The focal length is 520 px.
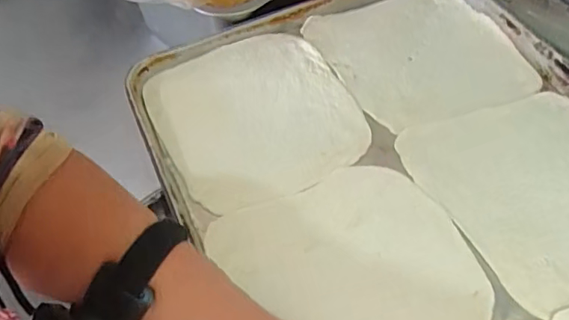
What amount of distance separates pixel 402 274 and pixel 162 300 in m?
0.197

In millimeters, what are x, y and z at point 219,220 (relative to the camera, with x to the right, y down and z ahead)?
(-56, 52, 450)

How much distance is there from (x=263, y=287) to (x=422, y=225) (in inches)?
5.59

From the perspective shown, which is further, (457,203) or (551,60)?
(551,60)

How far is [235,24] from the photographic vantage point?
0.568m

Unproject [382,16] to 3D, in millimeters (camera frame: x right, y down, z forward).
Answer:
(114, -169, 603)

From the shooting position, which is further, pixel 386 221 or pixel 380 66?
pixel 380 66

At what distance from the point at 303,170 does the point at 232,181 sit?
2.58 inches

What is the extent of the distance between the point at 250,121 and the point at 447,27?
25.6 cm

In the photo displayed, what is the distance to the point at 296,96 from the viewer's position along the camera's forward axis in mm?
522

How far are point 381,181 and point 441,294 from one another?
0.109 meters

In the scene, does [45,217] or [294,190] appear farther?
[294,190]

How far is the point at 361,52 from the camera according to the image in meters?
0.558

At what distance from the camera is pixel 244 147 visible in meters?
0.497

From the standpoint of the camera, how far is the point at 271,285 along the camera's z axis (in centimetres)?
41.1

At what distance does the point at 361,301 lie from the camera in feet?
1.315

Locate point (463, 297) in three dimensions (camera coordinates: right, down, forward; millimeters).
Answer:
(134, 102, 407)

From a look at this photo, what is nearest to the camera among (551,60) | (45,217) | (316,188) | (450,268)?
(45,217)

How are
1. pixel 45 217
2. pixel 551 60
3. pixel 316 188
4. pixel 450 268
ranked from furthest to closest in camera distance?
pixel 551 60 → pixel 316 188 → pixel 450 268 → pixel 45 217

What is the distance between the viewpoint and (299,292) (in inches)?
16.04

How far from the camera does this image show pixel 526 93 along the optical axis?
0.523 metres

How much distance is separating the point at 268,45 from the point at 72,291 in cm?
34.7

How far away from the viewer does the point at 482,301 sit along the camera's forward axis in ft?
1.330
